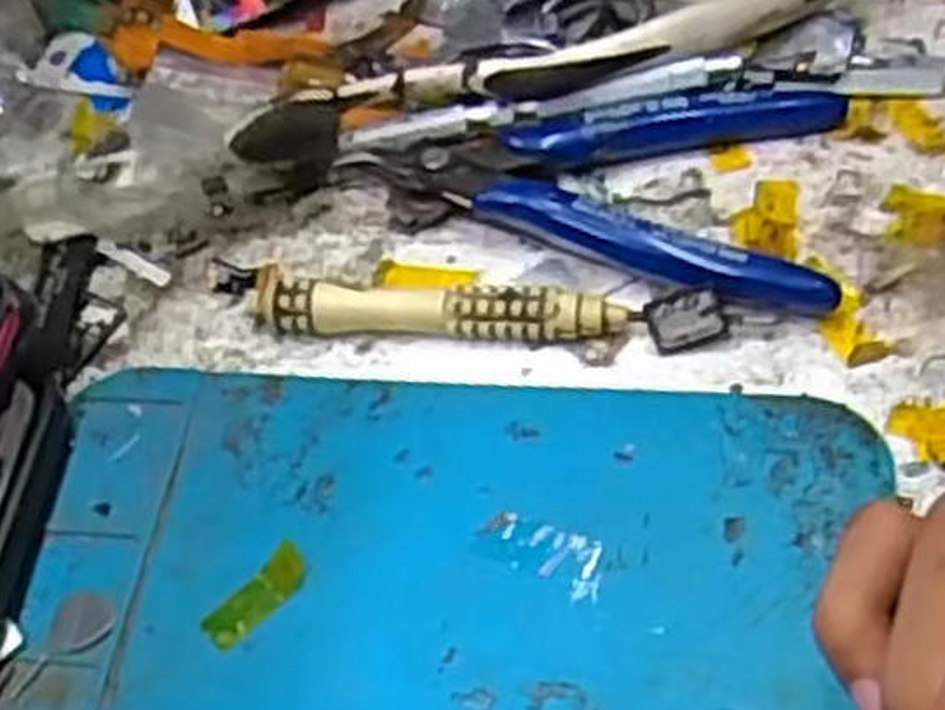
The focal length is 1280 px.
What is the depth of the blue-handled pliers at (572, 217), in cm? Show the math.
Opposite edges: (367, 161), (839, 303)
Physical span across the line of sight ≈ 12.7 cm
Span in pixels = √((839 − 367)² + (303 − 161)²) = 493 px
Depth = focal length × physical span ÷ span in pixels = 1280 × 12.7 ÷ 493 = 33.0 cm
